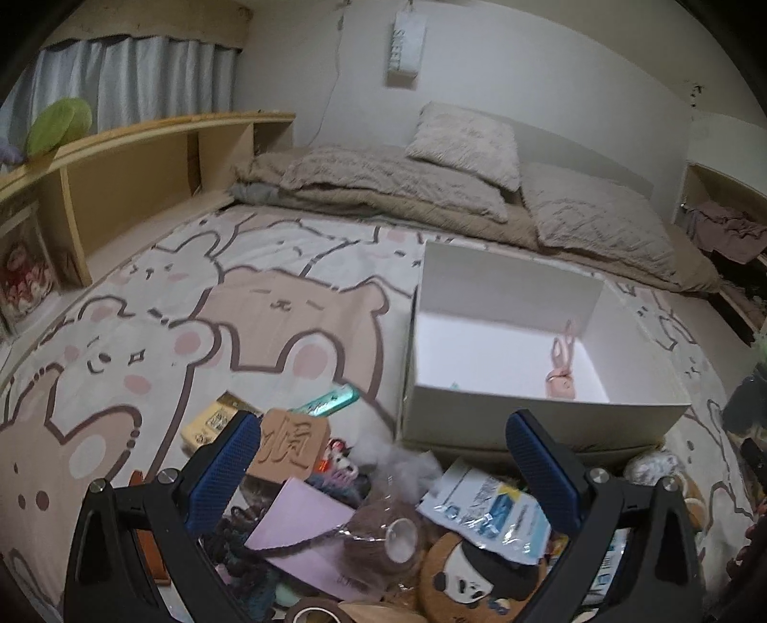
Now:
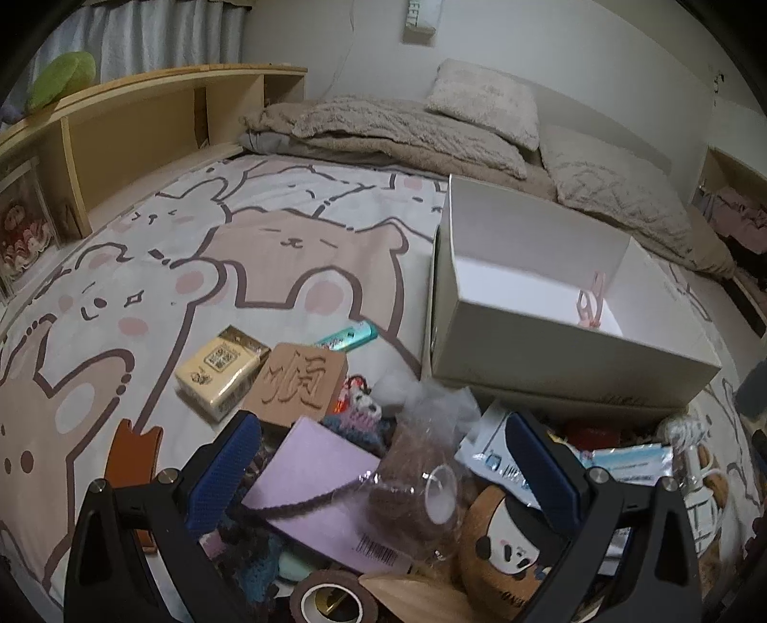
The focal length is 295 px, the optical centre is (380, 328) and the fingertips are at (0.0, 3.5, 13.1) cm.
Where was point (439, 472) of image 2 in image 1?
[396, 525]
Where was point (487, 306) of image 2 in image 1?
[441, 389]
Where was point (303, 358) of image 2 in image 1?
[291, 423]
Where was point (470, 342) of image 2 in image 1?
[430, 415]
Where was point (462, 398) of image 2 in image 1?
[425, 460]
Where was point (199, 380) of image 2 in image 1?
[202, 441]
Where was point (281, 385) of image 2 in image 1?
[273, 447]
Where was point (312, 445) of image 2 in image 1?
[300, 499]
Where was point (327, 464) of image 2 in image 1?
[313, 514]
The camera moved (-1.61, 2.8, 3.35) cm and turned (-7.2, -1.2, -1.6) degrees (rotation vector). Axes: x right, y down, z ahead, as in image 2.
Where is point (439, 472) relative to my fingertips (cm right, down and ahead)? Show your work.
Same point in image 1: (396, 525)
Lens distortion: too large to triangulate
Depth: about 12.1 cm
Right of the camera: about 2.7 cm
Down from the camera: about 6.5 cm
From the fingertips = (right, down, depth) - fingertips = (2.7, 6.5, 12.1) - (0.0, 3.5, 13.1) = (2.7, 3.0, -1.0) cm
Between the fingers? no
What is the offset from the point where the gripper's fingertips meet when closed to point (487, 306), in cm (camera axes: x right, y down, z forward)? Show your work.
Same point in image 1: (441, 389)
Lens distortion: small
With the camera's turn undone = (441, 389) rotated by (7.2, 1.2, 1.6) degrees = (445, 353)
Shift in y = 353 - 306 = 47 px
Pixels from centre = 353 - 328 = 25 px
Depth = (focal length * move down - pixels from centre * move ahead) / shift = (295 * 2.8 - 25 * 3.35) / 47 = (826 - 83.75) / 47 = 742.25 / 47 = 15.8 cm
Right of the camera: about 6.0 cm
Down from the camera: about -1.2 cm
From the fingertips = (right, down, depth) - fingertips = (6.0, -1.2, 15.8) - (0.0, 3.5, 13.1) = (6.0, -4.7, 2.7) cm
Between the fingers? no
